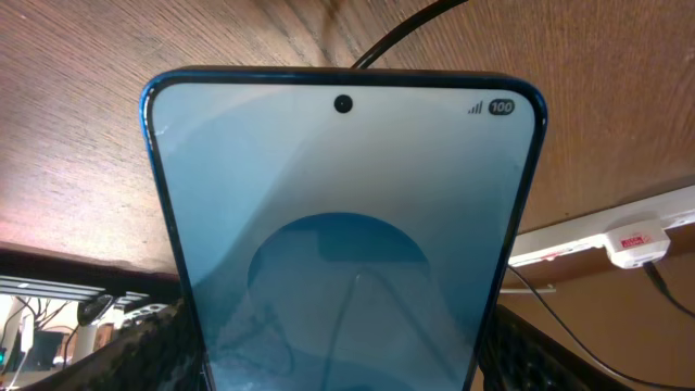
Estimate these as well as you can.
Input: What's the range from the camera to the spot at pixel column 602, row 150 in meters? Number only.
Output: 0.272
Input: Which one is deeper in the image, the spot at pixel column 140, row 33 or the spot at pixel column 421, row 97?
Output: spot at pixel column 140, row 33
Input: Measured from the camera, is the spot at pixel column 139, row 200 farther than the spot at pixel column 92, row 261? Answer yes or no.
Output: no
